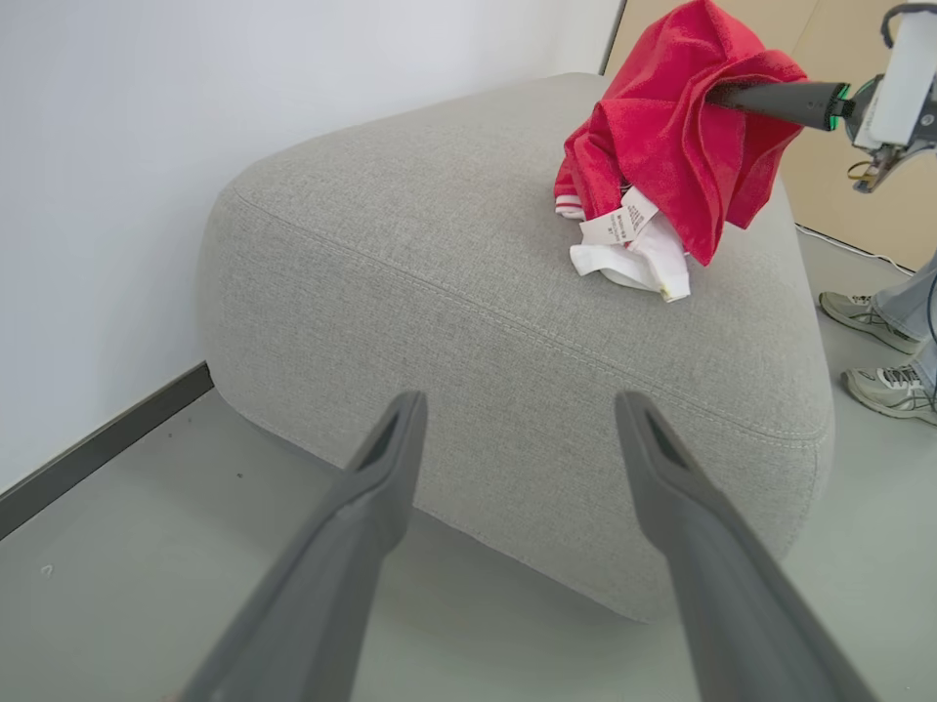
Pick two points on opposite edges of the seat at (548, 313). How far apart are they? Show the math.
Real size ≈ 49.5 cm
Edges: (258, 162), (833, 461)
Apparent size = √((833 − 258)² + (461 − 162)²) = 648 px
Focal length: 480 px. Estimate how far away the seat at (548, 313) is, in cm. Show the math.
Depth = focal length × real size / apparent size = 480 × 49.5 / 648 = 36.7 cm
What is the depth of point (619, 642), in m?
0.496
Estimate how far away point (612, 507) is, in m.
0.342
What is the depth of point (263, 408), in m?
0.434
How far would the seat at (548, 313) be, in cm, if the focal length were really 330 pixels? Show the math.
Depth = focal length × real size / apparent size = 330 × 49.5 / 648 = 25.2 cm
